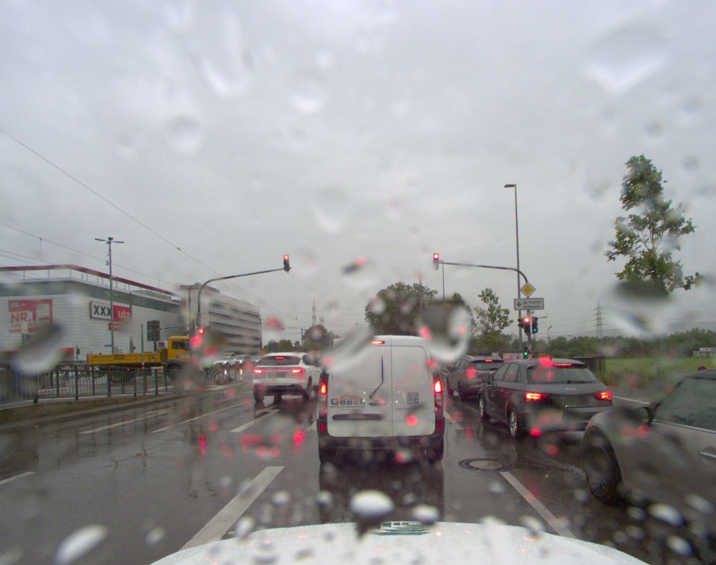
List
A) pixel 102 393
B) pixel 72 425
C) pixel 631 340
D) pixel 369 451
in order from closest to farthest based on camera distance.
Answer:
pixel 369 451
pixel 72 425
pixel 102 393
pixel 631 340

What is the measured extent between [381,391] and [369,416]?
374mm

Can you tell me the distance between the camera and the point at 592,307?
2149 centimetres

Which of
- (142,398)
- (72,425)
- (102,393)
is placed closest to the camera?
(72,425)

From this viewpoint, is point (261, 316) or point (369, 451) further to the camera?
point (261, 316)

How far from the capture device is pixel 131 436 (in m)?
14.7

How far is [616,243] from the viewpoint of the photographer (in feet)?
55.0

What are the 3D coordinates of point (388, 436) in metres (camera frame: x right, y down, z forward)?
(0.41, 1.98, 5.60)

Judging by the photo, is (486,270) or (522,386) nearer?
(522,386)

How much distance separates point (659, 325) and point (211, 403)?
69.1 feet

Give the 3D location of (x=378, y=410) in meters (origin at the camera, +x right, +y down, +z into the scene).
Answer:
(0.29, 1.66, 5.68)

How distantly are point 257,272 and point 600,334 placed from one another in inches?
688

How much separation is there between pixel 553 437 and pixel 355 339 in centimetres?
382

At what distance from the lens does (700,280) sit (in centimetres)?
1464

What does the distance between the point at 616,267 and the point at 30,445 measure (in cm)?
2316

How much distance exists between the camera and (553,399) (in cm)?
696

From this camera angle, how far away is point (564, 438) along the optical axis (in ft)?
22.1

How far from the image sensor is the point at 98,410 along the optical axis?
12.3 m

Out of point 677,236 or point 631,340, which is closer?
point 677,236

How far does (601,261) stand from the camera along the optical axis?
2135 centimetres

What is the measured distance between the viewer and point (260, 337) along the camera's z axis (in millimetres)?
14501

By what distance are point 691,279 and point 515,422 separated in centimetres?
1181

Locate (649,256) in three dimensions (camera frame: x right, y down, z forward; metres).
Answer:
(11.33, -0.97, 16.96)
